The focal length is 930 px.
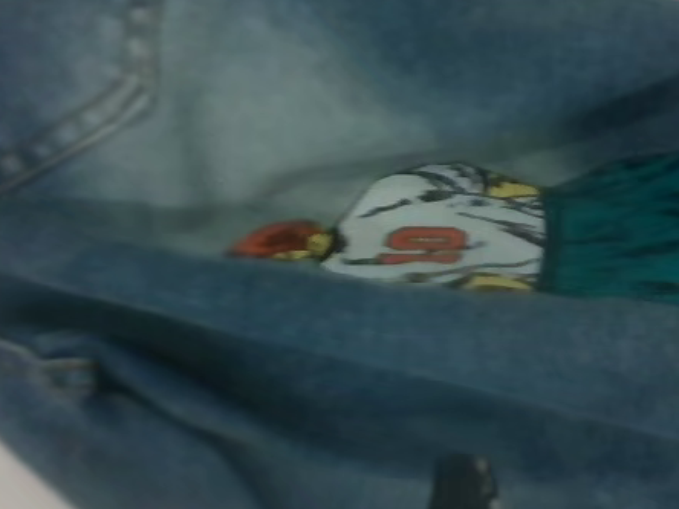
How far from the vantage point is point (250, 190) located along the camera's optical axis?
0.262 m

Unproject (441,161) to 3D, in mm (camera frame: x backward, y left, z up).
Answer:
(-266, -29, 27)

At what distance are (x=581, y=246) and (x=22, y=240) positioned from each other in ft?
0.490

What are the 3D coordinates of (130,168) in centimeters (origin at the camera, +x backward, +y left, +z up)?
(-25.7, 5.6, 2.3)

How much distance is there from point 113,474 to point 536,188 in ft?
0.459

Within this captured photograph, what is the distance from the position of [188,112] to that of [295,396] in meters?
0.083

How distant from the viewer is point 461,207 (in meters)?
0.260

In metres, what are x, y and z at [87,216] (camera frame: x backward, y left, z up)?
(-0.257, 0.068, 0.010)

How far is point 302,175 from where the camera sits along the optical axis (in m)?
0.262

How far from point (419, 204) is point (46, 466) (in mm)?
123

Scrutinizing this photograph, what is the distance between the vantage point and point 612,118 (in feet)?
0.865

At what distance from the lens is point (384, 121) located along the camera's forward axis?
0.259 metres

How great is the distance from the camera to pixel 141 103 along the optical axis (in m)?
0.256

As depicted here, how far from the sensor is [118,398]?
0.815ft

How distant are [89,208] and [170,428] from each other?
64 millimetres

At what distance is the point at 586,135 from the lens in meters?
0.265

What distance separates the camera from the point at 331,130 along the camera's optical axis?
0.848ft
